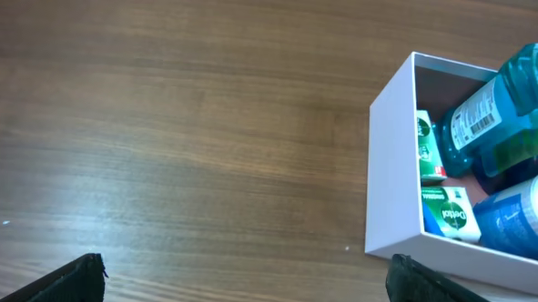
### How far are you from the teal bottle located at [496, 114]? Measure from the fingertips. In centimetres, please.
29.5 centimeters

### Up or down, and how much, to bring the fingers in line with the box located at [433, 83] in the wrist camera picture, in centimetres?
up: 1.1 centimeters

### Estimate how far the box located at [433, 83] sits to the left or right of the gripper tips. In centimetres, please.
right: 20.4 centimeters

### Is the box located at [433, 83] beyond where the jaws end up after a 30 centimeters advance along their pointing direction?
nope

